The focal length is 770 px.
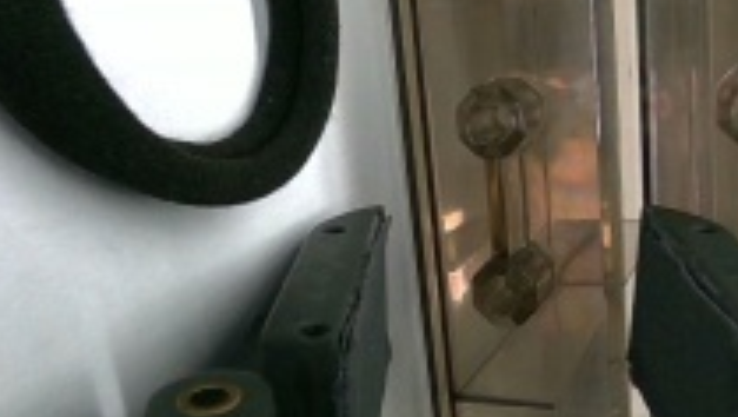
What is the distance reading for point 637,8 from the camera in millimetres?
102

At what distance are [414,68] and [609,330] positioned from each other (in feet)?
0.16

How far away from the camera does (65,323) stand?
6.8 cm

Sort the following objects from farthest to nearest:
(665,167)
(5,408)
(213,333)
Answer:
1. (665,167)
2. (213,333)
3. (5,408)

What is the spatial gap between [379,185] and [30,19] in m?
0.06

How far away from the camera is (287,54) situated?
9.2 cm

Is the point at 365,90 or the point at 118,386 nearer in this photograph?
the point at 118,386

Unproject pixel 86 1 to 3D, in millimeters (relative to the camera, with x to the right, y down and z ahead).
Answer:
(-25, -18, 71)

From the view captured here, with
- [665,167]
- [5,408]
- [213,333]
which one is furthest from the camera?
[665,167]

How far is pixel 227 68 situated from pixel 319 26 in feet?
0.04

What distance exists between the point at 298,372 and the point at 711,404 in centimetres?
4.0

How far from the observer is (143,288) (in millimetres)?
76

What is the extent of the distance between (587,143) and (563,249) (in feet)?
0.05

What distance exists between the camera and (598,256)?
0.11m

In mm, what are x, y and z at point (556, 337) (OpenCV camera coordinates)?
(29, 20, 116)

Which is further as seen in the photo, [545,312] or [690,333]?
[545,312]

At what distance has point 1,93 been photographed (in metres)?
0.06

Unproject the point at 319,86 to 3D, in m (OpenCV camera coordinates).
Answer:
(-0.006, -0.014, 0.092)

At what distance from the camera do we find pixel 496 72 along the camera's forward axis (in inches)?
4.43

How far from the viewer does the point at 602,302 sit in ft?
0.35

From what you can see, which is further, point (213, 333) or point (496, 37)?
point (496, 37)

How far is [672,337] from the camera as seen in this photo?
3.14 inches

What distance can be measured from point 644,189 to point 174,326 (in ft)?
0.22
